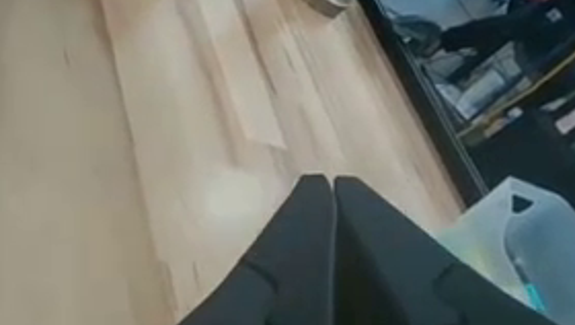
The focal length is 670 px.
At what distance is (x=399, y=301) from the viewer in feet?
0.23

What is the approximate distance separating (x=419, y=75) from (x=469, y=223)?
0.813 ft

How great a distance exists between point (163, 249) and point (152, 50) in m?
0.14

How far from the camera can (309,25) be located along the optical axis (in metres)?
0.60

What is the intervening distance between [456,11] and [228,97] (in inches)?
151.57

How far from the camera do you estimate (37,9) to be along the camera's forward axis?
1.114ft

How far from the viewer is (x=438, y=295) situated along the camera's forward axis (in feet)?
0.23

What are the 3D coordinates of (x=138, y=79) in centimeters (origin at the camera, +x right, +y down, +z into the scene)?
(-8.4, -4.7, 37.1)

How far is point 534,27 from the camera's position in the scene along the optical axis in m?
3.25

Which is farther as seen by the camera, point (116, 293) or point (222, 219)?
point (222, 219)

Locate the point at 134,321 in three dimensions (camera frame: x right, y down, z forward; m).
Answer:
(-0.063, 0.064, 0.278)

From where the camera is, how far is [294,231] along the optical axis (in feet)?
0.28

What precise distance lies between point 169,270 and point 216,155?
0.09m

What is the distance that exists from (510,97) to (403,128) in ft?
8.57

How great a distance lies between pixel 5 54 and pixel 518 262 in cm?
46.1

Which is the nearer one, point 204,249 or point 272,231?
point 272,231

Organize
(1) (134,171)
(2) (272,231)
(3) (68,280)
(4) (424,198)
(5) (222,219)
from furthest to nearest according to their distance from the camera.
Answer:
(4) (424,198)
(5) (222,219)
(1) (134,171)
(3) (68,280)
(2) (272,231)

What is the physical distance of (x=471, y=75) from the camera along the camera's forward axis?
11.336ft

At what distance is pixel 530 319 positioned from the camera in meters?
0.06

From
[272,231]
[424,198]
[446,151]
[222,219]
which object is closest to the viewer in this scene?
[272,231]

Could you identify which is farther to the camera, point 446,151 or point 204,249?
point 446,151

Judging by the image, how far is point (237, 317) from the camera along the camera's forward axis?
0.209 feet

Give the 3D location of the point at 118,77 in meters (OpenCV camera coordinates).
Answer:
(-0.092, -0.047, 0.358)
